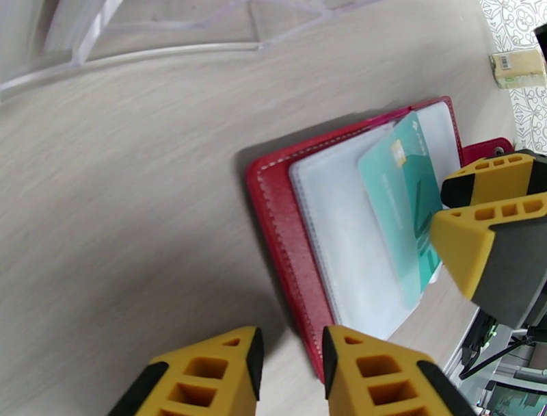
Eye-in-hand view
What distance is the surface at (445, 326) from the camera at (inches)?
7.7 inches

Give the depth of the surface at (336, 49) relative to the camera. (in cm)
10.8 centimetres

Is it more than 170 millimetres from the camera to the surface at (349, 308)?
no

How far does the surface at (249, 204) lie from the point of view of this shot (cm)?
8.9 centimetres

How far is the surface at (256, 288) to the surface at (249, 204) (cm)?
2.8 centimetres

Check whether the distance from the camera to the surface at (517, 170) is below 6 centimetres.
no

